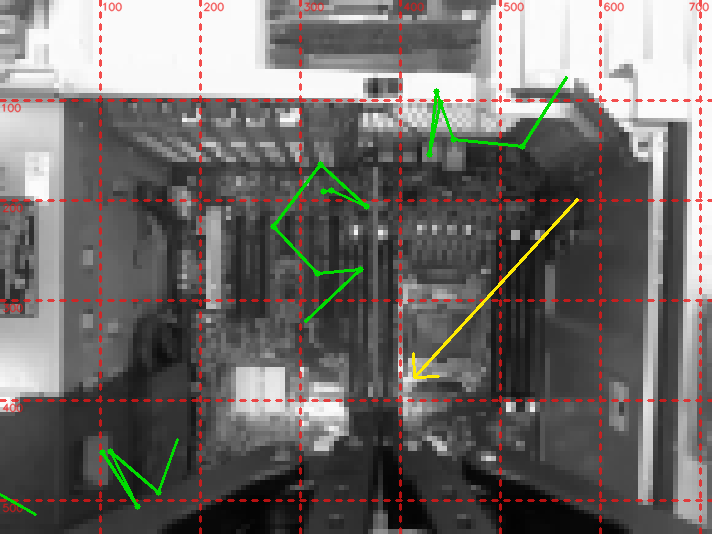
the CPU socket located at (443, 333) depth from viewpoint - 15 in
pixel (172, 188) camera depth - 15 in
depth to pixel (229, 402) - 15 in
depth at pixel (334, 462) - 4 in
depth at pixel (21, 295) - 9 in
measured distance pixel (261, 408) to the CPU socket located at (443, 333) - 7 in
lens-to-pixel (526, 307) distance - 15 in
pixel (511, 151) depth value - 14 in
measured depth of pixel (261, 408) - 15 in
